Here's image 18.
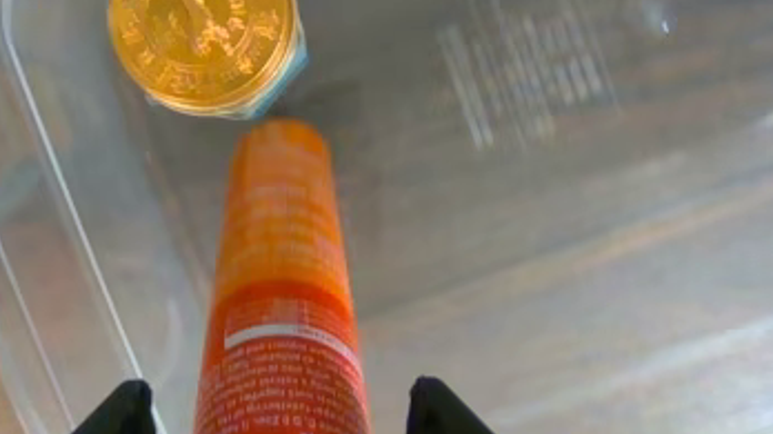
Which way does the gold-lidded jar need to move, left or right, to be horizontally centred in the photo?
right
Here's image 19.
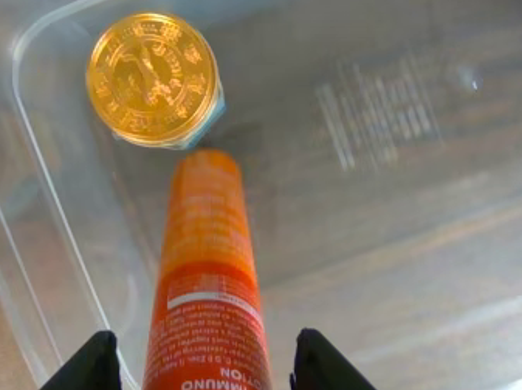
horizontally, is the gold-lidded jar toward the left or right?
left
